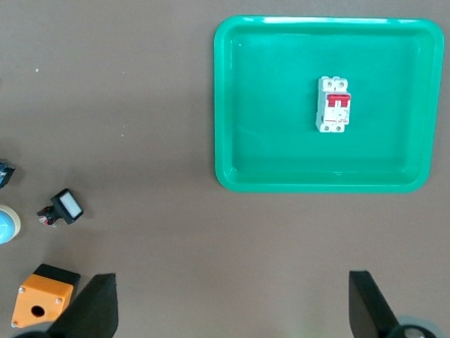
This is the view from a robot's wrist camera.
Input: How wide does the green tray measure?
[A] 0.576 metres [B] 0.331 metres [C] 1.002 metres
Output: B
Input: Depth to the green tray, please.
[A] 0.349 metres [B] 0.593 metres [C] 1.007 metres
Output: B
